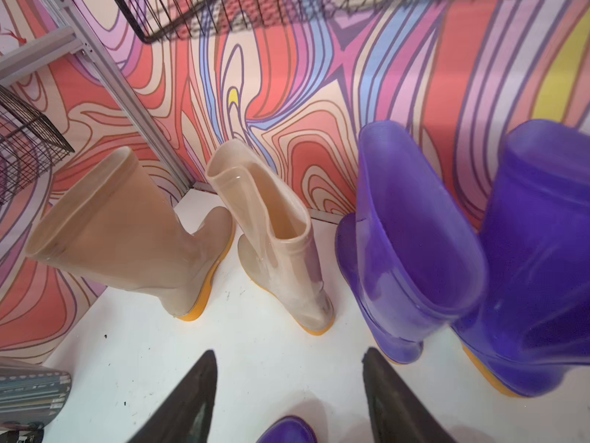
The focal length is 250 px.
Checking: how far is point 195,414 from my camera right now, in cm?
7.3

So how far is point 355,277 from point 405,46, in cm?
29.3

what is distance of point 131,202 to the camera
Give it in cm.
32.4

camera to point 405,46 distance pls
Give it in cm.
29.1

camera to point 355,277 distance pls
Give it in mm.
391

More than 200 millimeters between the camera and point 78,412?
Yes.

